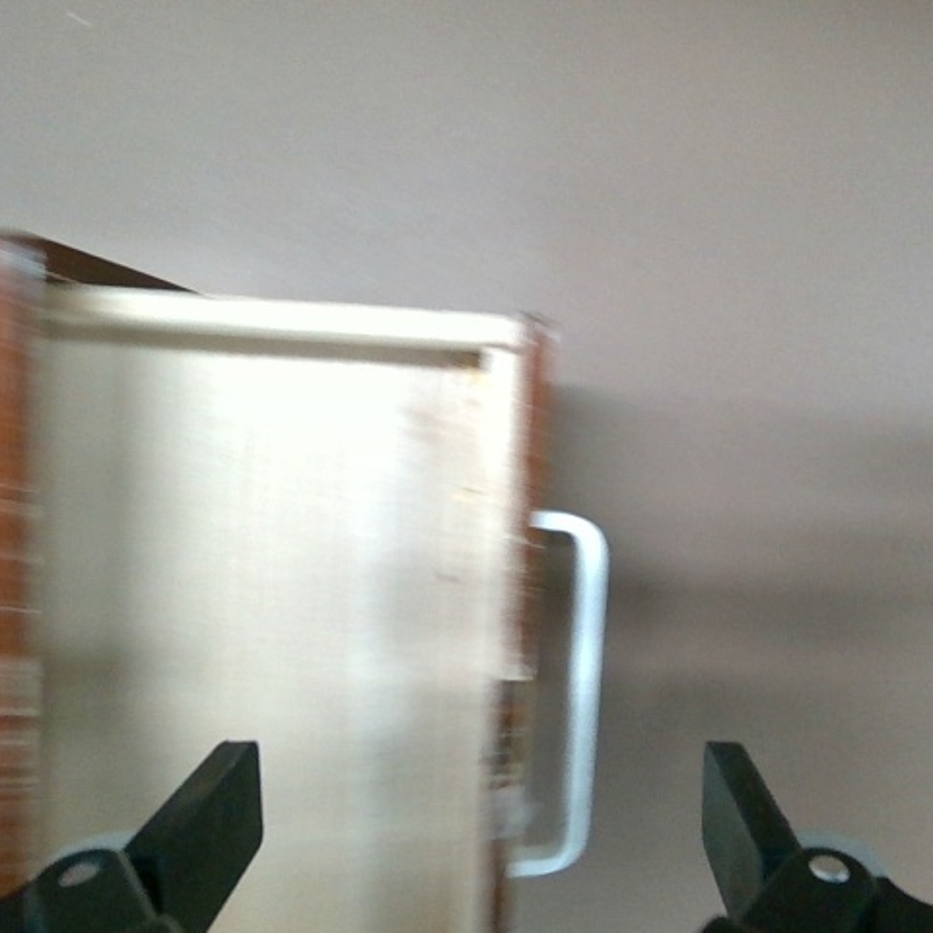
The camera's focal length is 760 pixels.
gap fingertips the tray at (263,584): 20.8 cm
